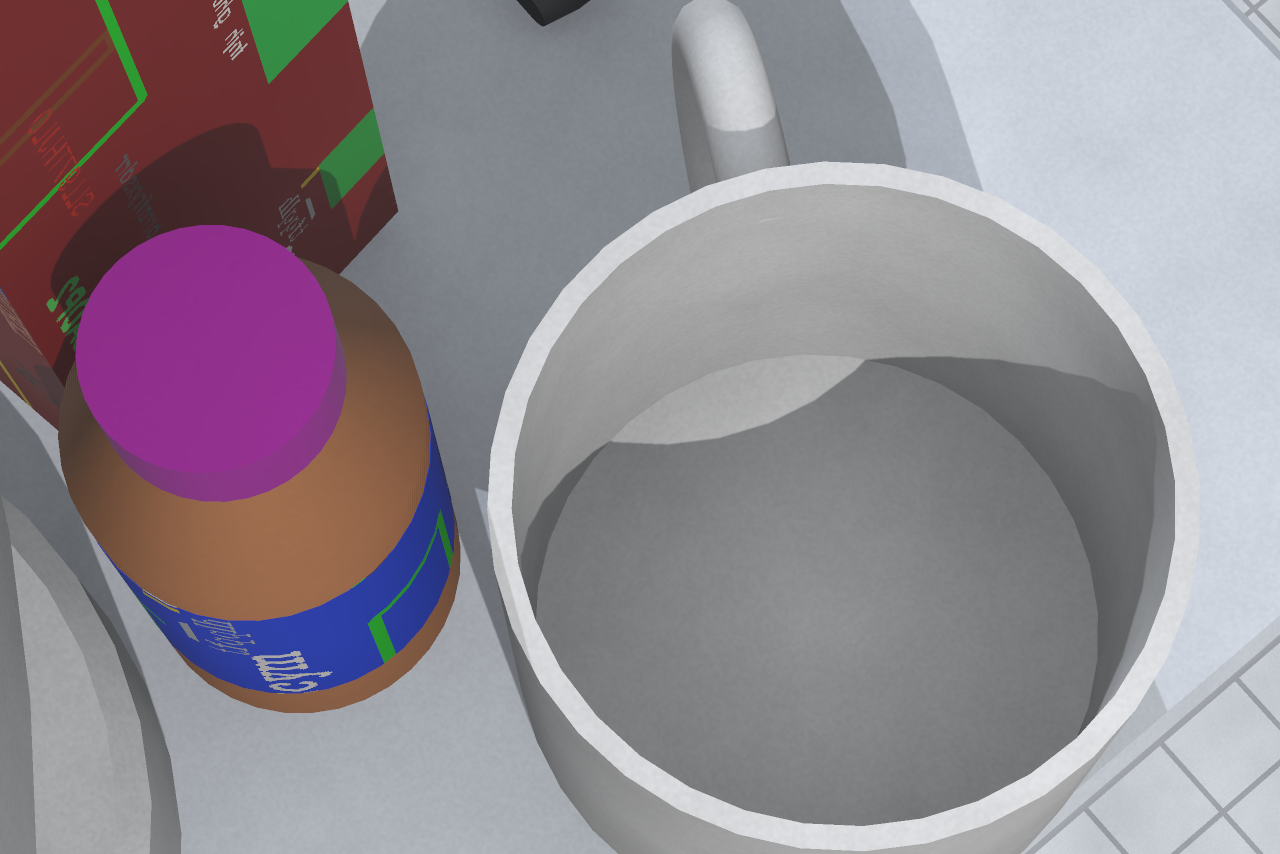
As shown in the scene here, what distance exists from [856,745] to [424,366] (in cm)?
8.6

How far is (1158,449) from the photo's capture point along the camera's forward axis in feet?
1.292

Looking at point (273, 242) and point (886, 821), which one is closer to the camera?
point (273, 242)

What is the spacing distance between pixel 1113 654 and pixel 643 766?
0.277ft

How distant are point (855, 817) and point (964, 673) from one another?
2.6 cm

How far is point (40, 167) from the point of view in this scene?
35.7 cm

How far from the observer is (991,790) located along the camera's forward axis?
1.470 ft

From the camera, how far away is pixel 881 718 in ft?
1.479

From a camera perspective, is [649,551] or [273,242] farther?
[649,551]

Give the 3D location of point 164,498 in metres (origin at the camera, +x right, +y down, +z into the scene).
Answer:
(-0.057, 0.009, 0.374)

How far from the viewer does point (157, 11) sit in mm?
354

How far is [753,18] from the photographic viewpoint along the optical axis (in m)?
0.485

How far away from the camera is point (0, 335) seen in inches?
16.33

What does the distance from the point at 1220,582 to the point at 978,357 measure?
5.2cm

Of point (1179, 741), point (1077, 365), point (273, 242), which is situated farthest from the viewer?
point (1179, 741)

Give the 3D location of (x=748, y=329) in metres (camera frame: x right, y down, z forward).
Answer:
(0.016, -0.014, 0.450)

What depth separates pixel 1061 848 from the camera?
130.3 centimetres

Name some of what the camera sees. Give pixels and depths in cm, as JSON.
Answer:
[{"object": "mug", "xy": [833, 504], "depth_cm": 46.0}]
